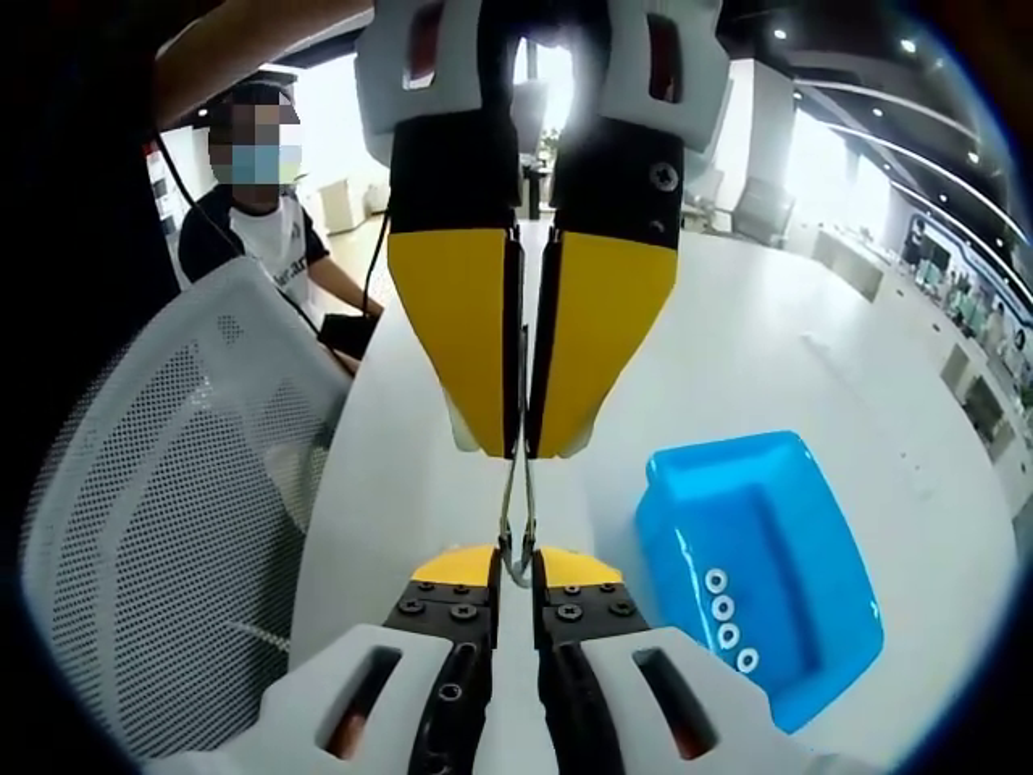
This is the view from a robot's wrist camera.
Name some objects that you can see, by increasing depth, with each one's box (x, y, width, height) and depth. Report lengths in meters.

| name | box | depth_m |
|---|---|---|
| white ring | [717, 623, 24, 28] | 0.127 |
| white ring | [712, 594, 22, 28] | 0.141 |
| white ring | [705, 568, 23, 26] | 0.155 |
| gray office chair | [731, 178, 65, 69] | 1.708 |

